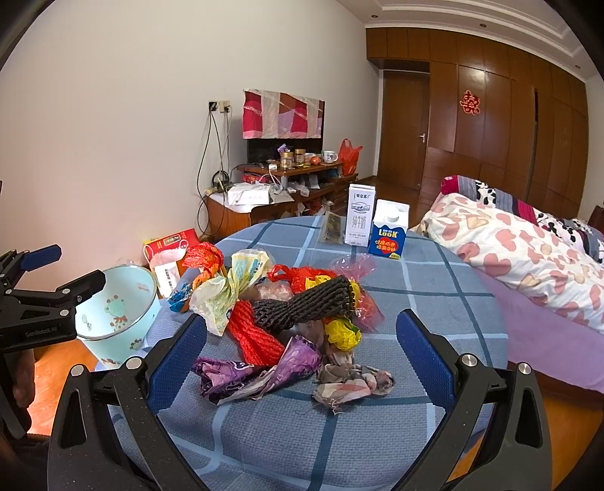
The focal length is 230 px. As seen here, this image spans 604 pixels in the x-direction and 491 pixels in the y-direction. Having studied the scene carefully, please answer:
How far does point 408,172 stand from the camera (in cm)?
352.8

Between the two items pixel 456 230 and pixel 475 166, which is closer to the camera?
pixel 456 230

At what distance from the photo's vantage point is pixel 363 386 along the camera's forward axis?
18.6 centimetres

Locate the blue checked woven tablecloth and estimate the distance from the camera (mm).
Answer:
(287, 434), 165 mm

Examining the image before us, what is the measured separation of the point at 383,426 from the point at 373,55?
4.138 metres

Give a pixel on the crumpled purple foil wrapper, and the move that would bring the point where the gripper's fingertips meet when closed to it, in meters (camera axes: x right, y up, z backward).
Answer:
(261, 368), offset (-0.040, -0.087, -0.086)

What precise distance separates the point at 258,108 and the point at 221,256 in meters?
1.422

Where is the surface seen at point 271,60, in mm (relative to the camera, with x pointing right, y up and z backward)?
(-231, 1610, -1514)

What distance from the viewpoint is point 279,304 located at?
0.898ft

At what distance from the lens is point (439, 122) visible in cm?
247.0

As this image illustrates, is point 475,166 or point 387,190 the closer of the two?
point 475,166

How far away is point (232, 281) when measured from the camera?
0.301 meters

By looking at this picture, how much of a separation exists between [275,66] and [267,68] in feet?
0.335

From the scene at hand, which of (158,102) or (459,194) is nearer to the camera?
(158,102)

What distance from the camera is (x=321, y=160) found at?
1879 millimetres

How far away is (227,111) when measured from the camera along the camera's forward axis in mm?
1430

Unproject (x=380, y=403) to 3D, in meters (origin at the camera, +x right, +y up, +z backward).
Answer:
(0.086, -0.162, -0.194)

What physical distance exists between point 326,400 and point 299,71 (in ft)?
8.103

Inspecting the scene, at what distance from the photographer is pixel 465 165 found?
96.72 inches
